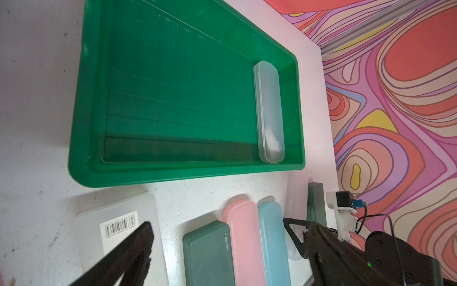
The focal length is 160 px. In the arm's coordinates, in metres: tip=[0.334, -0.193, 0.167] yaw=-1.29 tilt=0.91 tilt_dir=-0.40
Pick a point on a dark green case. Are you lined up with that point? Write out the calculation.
Dark green case: pixel (207, 243)
Spot straight below the gripper: (156, 200)
Offset right in the image ≈ 0.068 m
Offset up in the image ≈ -0.058 m
Image right, in the arm's axes = (cos(yaw), sin(yaw)) = (cos(-1.29), sin(-1.29)) = (0.277, -0.961)
Image up, in the arm's axes = (-sin(yaw), cos(yaw)) = (0.961, 0.277)
Move = offset right * image right + offset up * image up = 0.068 * (0.277, -0.961) + (-0.058) * (0.961, 0.277) = (-0.037, -0.081) m
Goal = tip + move = (0.334, -0.193) + (-0.037, -0.081) = (0.297, -0.274) m
Distance to move = sqrt((-0.037)^2 + (-0.081)^2) = 0.089 m
Lined up (within 0.02 m)? 0.089 >= 0.02, so no
